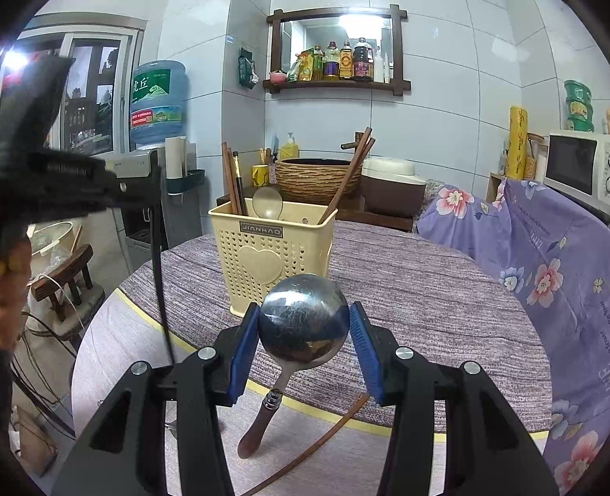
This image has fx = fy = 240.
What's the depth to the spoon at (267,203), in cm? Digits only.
30.3
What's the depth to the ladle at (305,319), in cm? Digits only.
10.8
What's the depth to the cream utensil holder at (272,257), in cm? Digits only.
25.6
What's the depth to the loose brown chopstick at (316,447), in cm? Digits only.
16.0
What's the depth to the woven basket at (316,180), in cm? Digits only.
84.2
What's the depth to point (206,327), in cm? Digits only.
29.8
